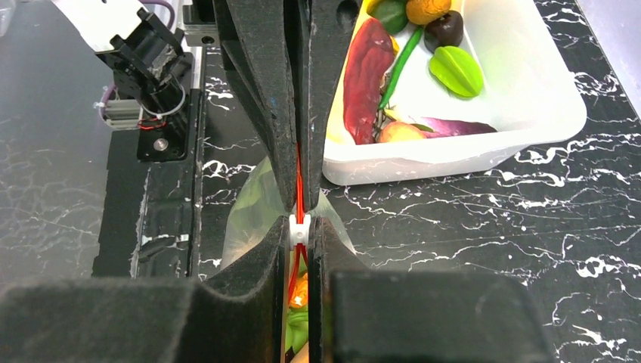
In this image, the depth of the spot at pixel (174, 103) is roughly 47 cm.
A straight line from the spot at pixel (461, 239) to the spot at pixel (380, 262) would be 12 cm long.
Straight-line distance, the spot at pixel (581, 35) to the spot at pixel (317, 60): 72 cm.
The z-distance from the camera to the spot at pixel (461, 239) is 44 cm.
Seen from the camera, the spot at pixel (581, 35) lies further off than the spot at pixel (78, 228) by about 17 cm.
